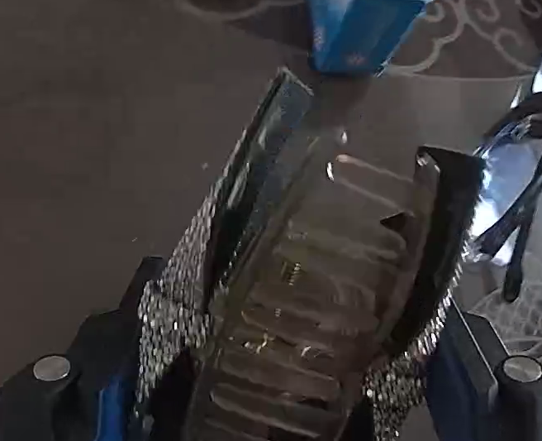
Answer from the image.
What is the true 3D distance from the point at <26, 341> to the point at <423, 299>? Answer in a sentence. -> The point at <423, 299> lies at a distance from the point at <26, 341> of about 103 mm.
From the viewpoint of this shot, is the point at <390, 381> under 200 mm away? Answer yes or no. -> Yes.
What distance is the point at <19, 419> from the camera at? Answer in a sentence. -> The z-distance from the camera to the point at <19, 419> is 69 mm.
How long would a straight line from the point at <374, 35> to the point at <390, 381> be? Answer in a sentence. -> The distance of the point at <374, 35> from the point at <390, 381> is about 102 mm.
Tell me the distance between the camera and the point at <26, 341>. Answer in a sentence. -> The camera is separated from the point at <26, 341> by 127 mm.
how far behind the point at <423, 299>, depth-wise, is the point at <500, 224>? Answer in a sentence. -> The depth gap between the point at <423, 299> and the farther point at <500, 224> is 67 mm.
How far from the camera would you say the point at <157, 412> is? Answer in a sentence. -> As far as I can tell, the point at <157, 412> is 88 mm from the camera.
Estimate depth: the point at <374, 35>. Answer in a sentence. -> Seen from the camera, the point at <374, 35> lies at a depth of 144 mm.
